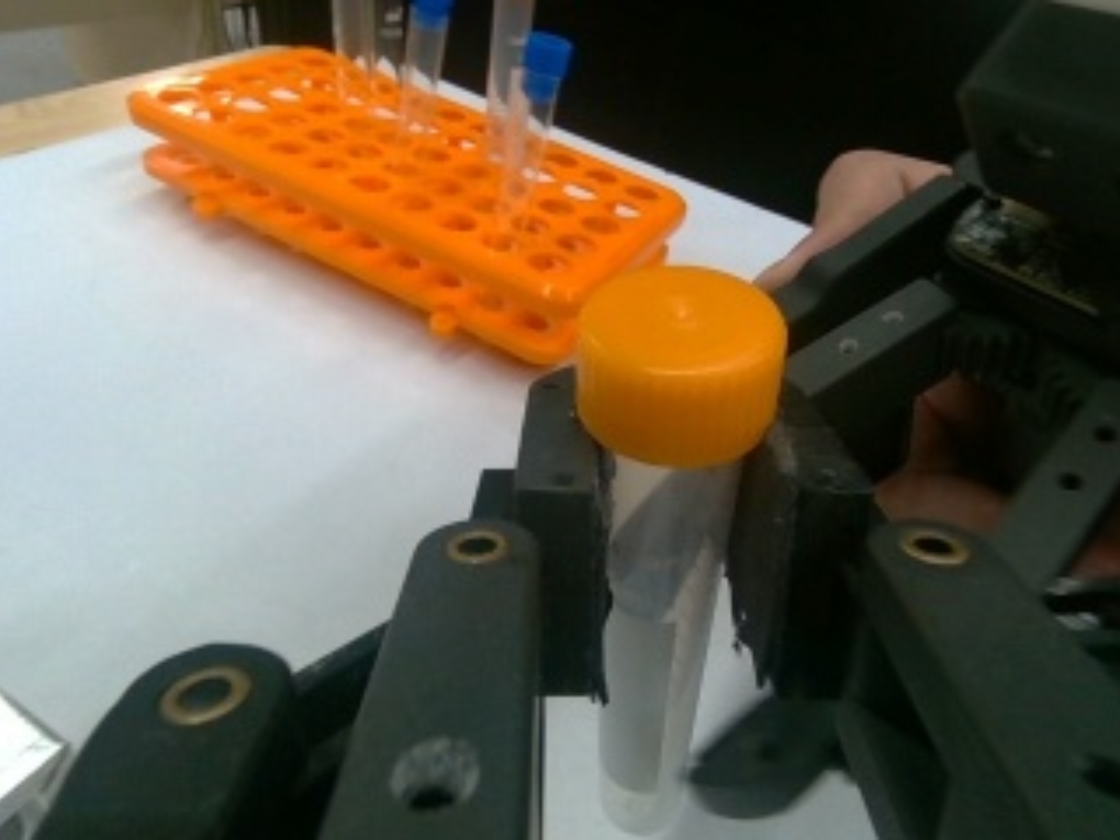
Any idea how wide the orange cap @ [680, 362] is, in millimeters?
24mm.
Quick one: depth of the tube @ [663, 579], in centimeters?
9.4cm.
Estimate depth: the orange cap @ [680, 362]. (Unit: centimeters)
8.2cm.
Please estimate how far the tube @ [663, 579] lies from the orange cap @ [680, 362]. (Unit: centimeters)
2.9cm.
